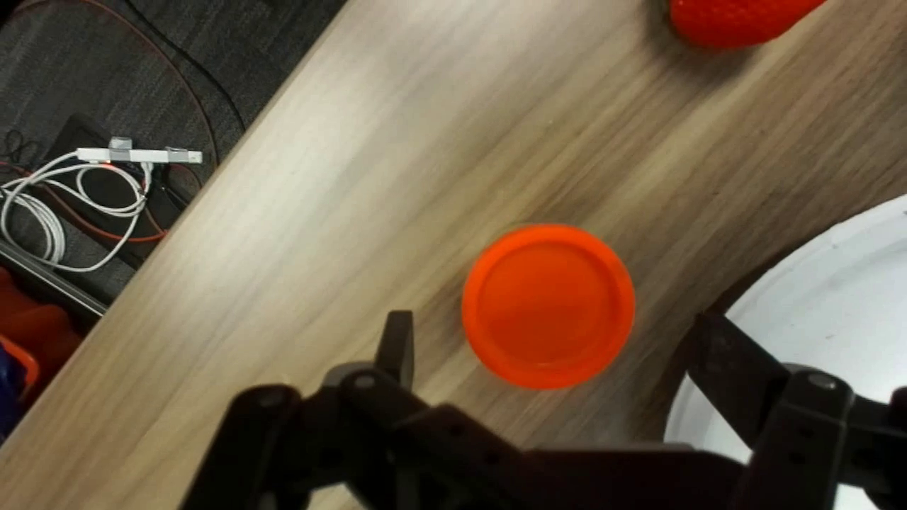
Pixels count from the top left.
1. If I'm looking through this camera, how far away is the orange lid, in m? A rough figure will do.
0.16
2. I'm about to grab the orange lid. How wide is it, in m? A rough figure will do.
0.05
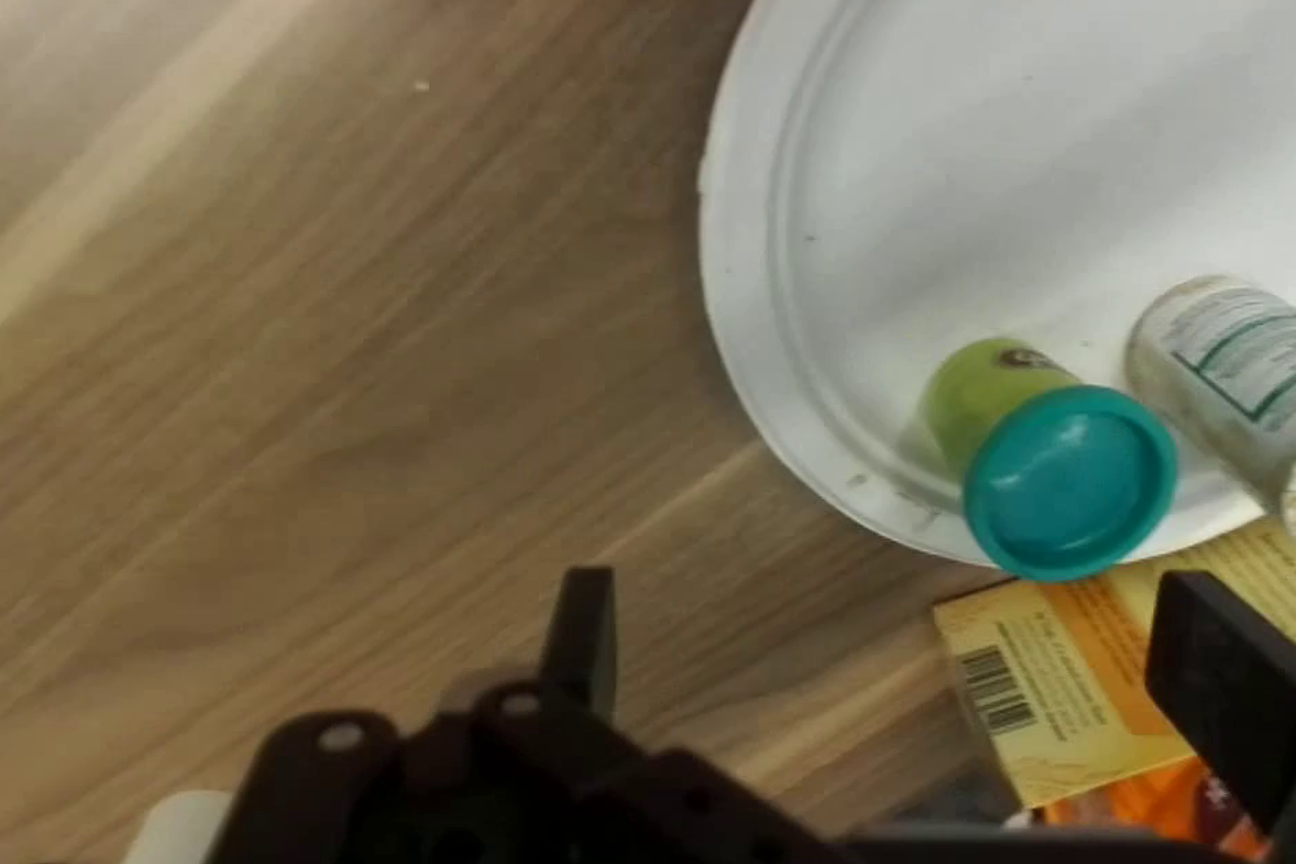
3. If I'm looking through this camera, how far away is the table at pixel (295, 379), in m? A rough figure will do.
0.26
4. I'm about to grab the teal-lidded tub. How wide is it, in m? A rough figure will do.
0.05
